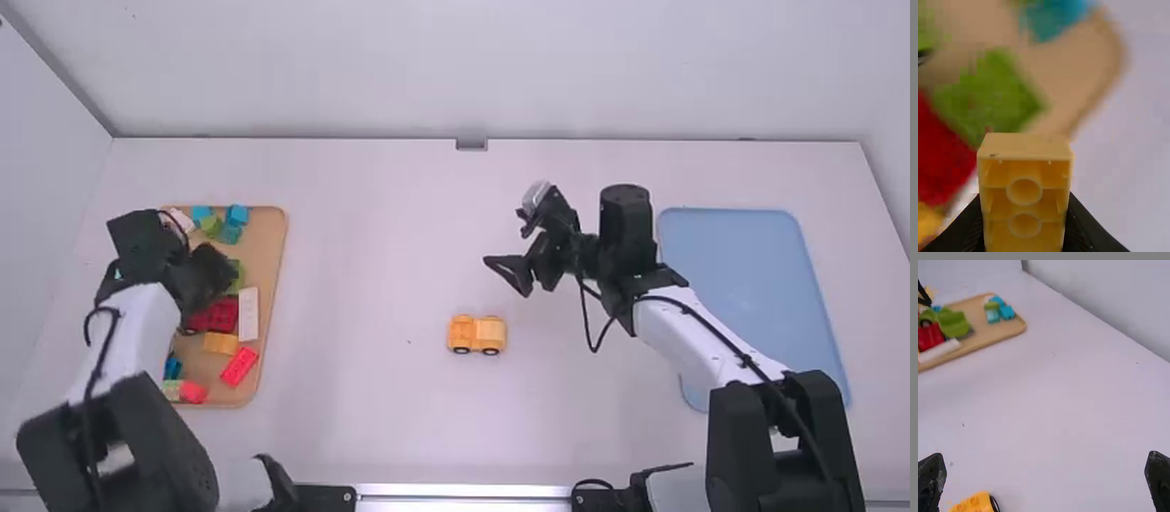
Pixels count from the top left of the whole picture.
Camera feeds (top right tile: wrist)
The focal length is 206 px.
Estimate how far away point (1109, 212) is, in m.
0.240
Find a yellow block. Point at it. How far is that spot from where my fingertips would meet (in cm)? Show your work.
Where the fingertips would meet: at (1024, 202), depth ≈ 9.5 cm
Yellow block: at (1024, 149), depth ≈ 7.2 cm
Forward = object depth − fingertip depth = 7.2 − 9.5 = -2.3 cm
Right of the fingertips ≈ 0.0 cm
Down from the fingertips ≈ -2.7 cm
Total distance = √(forward² + right² + down²) = √((-2.3)² + 0.0² + (-2.7)²) = 3.5 cm
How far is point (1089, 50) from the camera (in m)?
0.211
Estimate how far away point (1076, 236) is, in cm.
6.4
